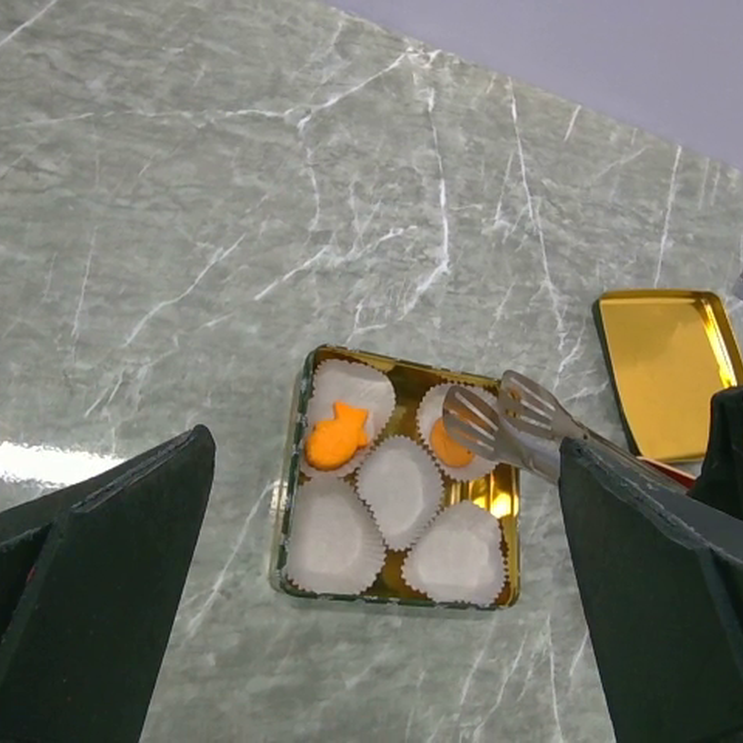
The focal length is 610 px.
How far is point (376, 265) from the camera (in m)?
0.53
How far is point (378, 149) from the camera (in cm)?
57.0
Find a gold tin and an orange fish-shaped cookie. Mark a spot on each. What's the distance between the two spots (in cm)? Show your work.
Gold tin: pixel (494, 494), depth ≈ 47.3 cm
Orange fish-shaped cookie: pixel (336, 437), depth ≈ 44.4 cm
Gap in the image plane ≈ 12.9 cm
Depth gap = 47.3 − 44.4 = 2.9 cm
Distance = √(gap in the image plane² + depth gap²) = √(12.9² + 2.9²) = 13.2 cm
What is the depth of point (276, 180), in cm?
51.9
